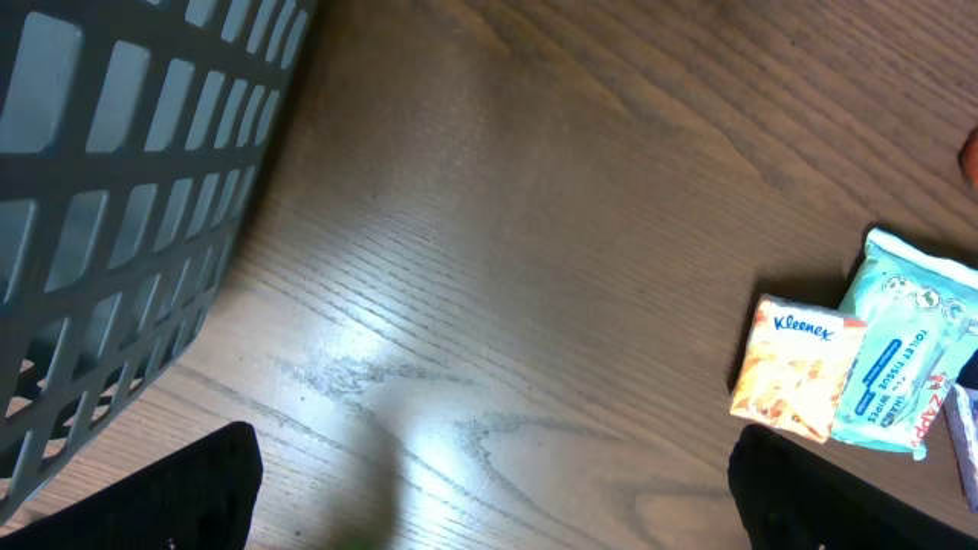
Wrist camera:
In 3D, how far are the fingertips from the teal packet seen at column 911, row 295, in inches?
Answer: around 11.8 inches
